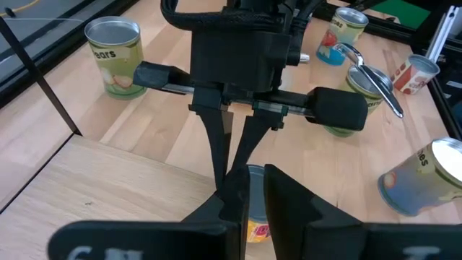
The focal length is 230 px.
The lateral correction needed for the green can at 356,84 is to the right.
The axial distance from the jaws to the green can at 356,84 is 235 mm.
